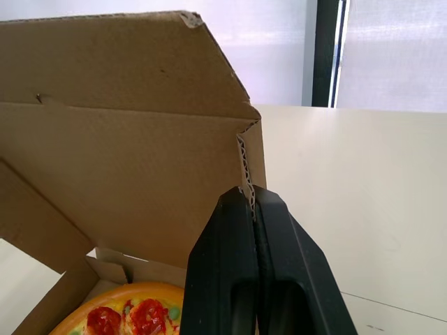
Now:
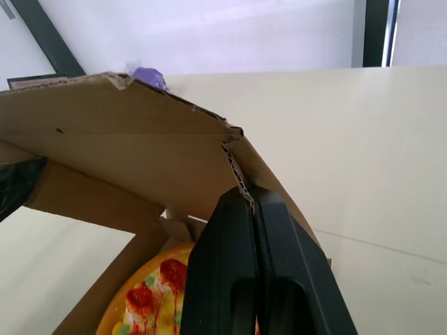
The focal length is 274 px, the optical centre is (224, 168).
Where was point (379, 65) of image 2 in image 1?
[326, 106]
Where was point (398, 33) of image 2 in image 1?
[341, 77]
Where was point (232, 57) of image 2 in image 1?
hidden
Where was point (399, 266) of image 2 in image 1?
hidden
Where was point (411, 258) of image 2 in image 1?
[358, 301]
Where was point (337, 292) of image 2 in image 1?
on the gripper
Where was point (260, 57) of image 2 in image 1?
hidden
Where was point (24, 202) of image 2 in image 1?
out of view
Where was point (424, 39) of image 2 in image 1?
[363, 85]
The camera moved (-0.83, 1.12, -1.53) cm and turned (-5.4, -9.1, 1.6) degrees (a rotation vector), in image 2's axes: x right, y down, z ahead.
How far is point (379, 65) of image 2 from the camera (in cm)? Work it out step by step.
In image 1: (326, 106)
Lens distortion: small
With the camera's turn undone = (326, 106) rotated by (5.4, 9.1, -1.6) degrees = (381, 68)
Parallax in y = 68 - 65 = 3 px, too small to triangulate
Estimated depth ≈ 69.1 cm
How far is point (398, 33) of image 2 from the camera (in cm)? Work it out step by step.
In image 1: (341, 77)
Lens distortion: small
With the camera's turn undone = (341, 77) rotated by (5.4, 9.1, -1.6) degrees = (399, 33)
Parallax in x = 399 - 398 = 1 px, too small to triangulate
Estimated depth ≈ 64.7 cm
